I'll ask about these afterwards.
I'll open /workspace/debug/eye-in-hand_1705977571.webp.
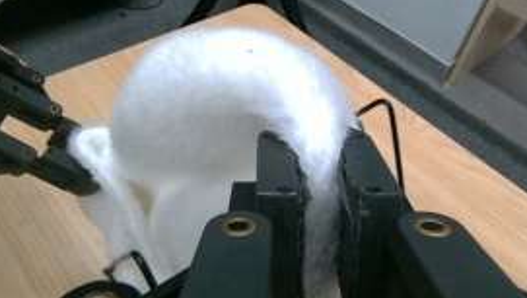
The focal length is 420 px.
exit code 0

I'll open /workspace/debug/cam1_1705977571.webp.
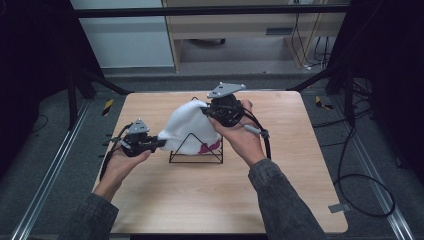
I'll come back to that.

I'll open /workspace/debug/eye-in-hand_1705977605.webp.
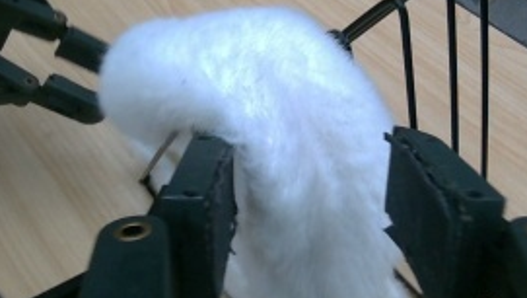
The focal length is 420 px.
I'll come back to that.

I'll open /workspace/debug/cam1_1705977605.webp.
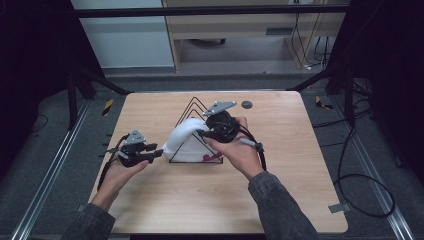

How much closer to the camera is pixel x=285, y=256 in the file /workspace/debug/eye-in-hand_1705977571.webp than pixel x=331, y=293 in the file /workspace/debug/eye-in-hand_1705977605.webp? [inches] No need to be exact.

2 inches

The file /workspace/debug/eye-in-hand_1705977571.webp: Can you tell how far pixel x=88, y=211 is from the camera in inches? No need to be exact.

11 inches

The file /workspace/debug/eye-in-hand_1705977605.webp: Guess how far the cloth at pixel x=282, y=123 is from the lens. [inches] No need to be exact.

5 inches

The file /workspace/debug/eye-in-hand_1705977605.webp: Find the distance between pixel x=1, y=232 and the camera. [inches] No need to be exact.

11 inches

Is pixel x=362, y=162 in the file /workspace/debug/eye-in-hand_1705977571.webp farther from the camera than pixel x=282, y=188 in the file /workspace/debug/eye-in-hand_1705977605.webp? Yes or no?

no

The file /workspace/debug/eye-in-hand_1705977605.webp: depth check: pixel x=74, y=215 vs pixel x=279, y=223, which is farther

pixel x=74, y=215

